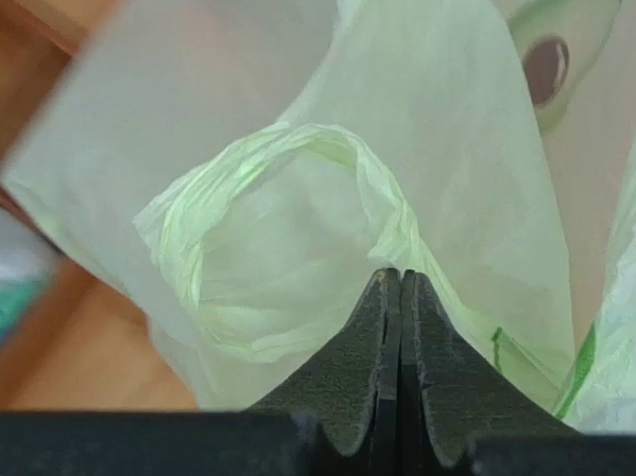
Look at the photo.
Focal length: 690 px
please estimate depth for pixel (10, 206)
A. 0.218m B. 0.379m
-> B. 0.379m
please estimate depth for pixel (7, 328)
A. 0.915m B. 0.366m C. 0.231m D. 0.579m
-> B. 0.366m
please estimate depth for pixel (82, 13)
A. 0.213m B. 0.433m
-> B. 0.433m
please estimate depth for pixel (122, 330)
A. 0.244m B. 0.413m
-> B. 0.413m
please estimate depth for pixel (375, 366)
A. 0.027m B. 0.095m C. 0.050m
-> B. 0.095m
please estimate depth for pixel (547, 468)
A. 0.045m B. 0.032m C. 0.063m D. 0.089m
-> B. 0.032m
